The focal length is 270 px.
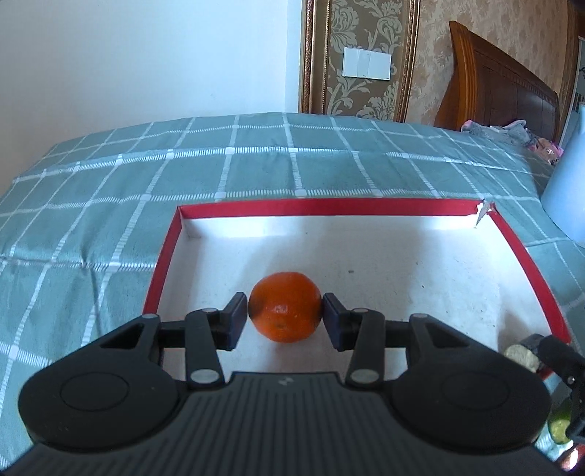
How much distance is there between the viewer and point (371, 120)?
1.668 ft

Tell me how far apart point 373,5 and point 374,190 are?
65.9 centimetres

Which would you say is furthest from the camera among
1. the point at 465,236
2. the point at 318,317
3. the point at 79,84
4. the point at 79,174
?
the point at 79,84

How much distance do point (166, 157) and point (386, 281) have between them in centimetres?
33.5

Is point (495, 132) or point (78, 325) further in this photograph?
point (495, 132)

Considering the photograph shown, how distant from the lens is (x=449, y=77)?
820mm

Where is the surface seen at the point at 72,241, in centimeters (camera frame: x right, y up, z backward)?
(-22.8, -1.1, -22.8)

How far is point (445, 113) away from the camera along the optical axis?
0.88 metres

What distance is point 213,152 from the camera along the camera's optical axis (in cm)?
37.2

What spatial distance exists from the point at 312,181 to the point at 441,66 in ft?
3.14

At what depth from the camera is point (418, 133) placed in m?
0.48

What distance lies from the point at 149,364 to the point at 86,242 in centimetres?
23.9

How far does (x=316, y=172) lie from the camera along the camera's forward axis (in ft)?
1.11

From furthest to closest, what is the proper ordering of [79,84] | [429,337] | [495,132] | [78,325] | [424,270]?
[495,132]
[79,84]
[424,270]
[78,325]
[429,337]

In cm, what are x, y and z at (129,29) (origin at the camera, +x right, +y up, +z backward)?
(-39.8, 51.8, -46.7)

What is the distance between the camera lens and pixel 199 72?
0.62m

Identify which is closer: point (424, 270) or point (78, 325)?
point (78, 325)

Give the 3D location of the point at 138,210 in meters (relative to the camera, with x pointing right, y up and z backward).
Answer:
(-0.162, 0.022, -0.269)

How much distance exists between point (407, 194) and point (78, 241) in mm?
384

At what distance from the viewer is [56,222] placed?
9.85 inches

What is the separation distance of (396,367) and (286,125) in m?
0.41

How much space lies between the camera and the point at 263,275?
208 mm

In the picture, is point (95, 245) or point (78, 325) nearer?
point (78, 325)
